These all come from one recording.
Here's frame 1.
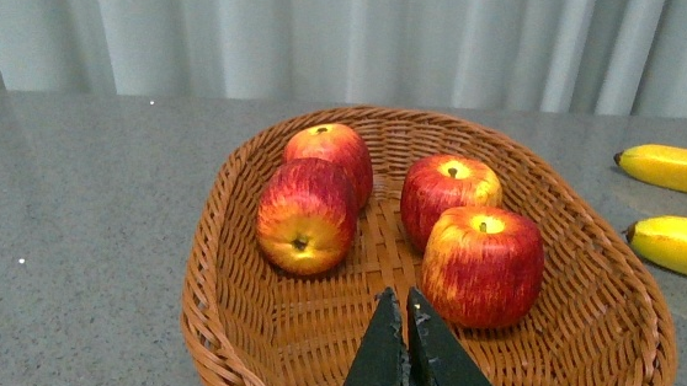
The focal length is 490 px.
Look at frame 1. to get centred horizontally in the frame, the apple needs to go left.
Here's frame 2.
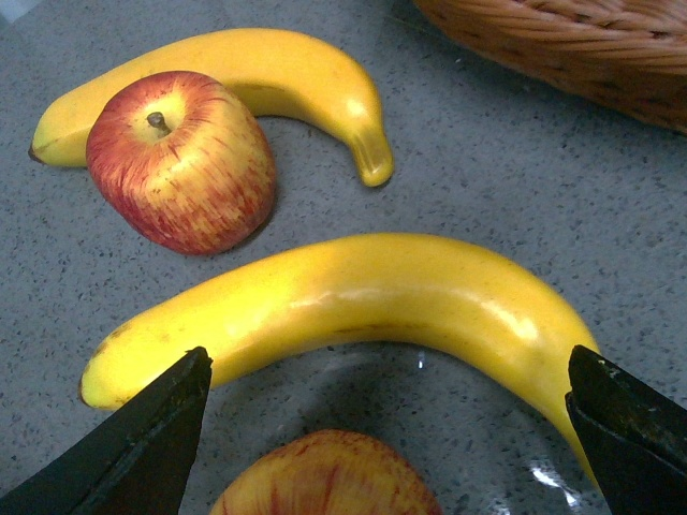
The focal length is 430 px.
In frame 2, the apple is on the left.
